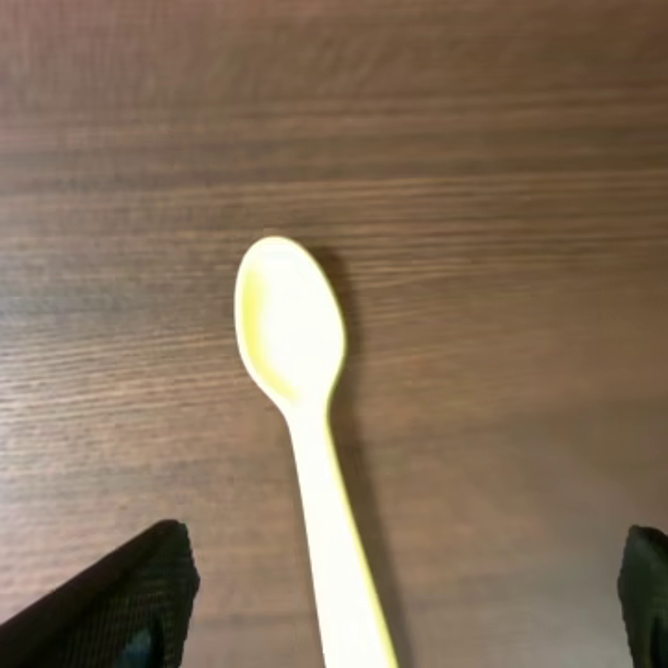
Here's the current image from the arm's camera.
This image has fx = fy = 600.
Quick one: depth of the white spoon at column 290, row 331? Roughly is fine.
19 cm

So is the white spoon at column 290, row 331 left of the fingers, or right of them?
Left

